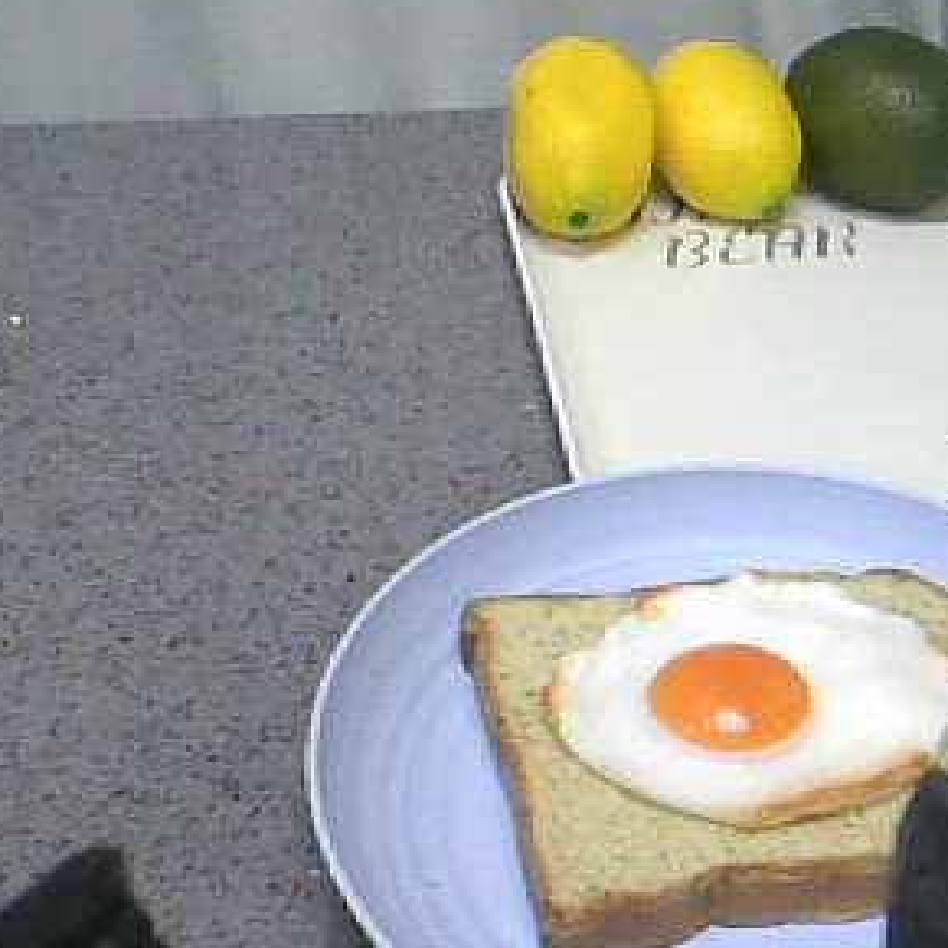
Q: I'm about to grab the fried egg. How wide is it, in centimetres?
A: 9.6 centimeters
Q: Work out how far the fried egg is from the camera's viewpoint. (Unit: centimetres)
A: 40.0 centimeters
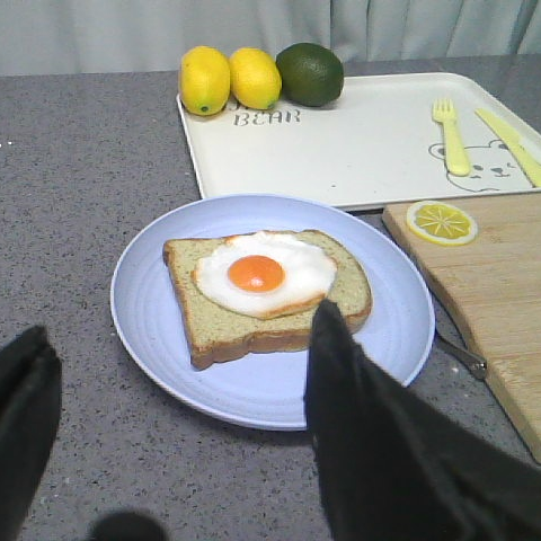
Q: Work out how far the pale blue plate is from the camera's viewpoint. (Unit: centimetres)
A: 36.3 centimeters
